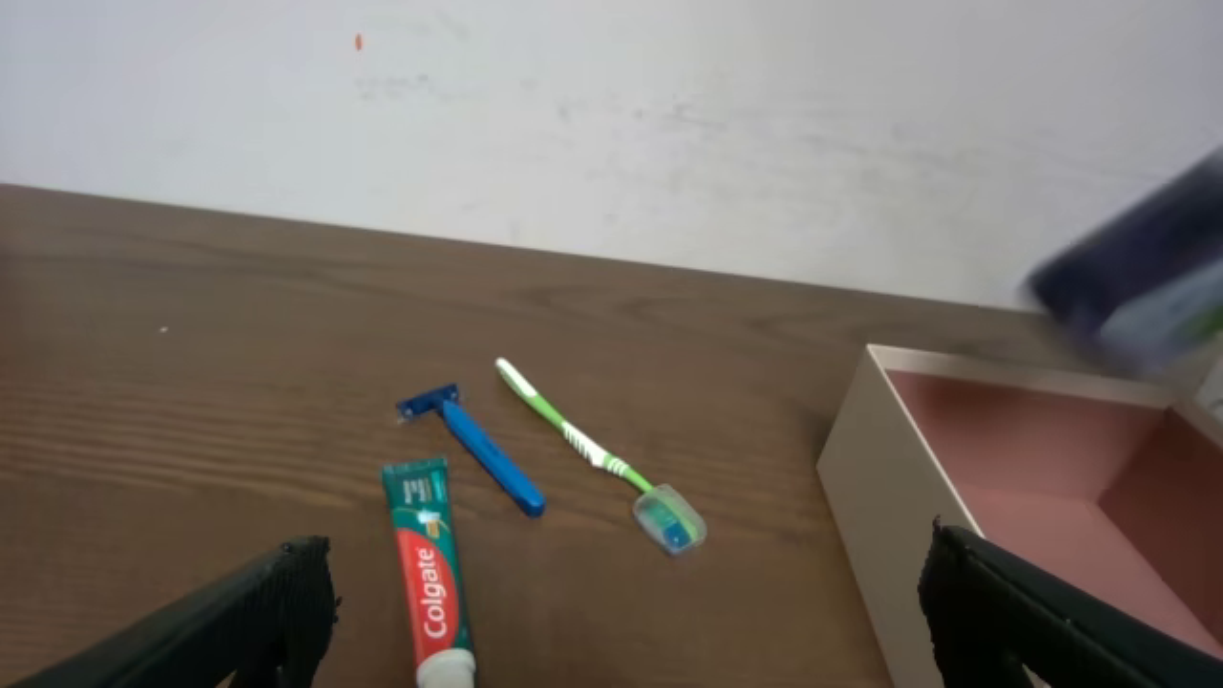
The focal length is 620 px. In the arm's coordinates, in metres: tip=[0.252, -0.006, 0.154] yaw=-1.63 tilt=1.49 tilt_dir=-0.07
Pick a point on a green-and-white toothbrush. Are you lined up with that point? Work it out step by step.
Green-and-white toothbrush: at (669, 516)
Spot straight below the gripper: below the picture
Gap right in the picture ≈ 0.054 m
Gap up in the picture ≈ 0.165 m
Picture right, in the arm's axes = (cos(yaw), sin(yaw)) = (cos(-1.63), sin(-1.63)) = (-0.059, -0.998)
Picture up, in the arm's axes = (-sin(yaw), cos(yaw)) = (0.998, -0.059)
Move = gap right · picture right + gap up · picture up = 0.054 · (-0.059, -0.998) + 0.165 · (0.998, -0.059) = (0.161, -0.064) m
Goal = tip + move = (0.252, -0.006) + (0.161, -0.064) = (0.413, -0.070) m
Length of the move = √(0.161² + (-0.064)²) = 0.173 m
Lined up (within 0.02 m)? 0.173 ≥ 0.02, so no
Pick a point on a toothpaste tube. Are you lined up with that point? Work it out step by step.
Toothpaste tube: at (413, 480)
Spot straight below the gripper: below the picture
Gap right in the picture ≈ -0.078 m
Gap up in the picture ≈ 0.175 m
Picture right, in the arm's axes = (cos(yaw), sin(yaw)) = (cos(-1.63), sin(-1.63)) = (-0.059, -0.998)
Picture up, in the arm's axes = (-sin(yaw), cos(yaw)) = (0.998, -0.059)
Move = gap right · picture right + gap up · picture up = -0.078 · (-0.059, -0.998) + 0.175 · (0.998, -0.059) = (0.179, 0.068) m
Goal = tip + move = (0.252, -0.006) + (0.179, 0.068) = (0.431, 0.062) m
Length of the move = √(0.179² + 0.068²) = 0.191 m
Lined up (within 0.02 m)? 0.191 ≥ 0.02, so no
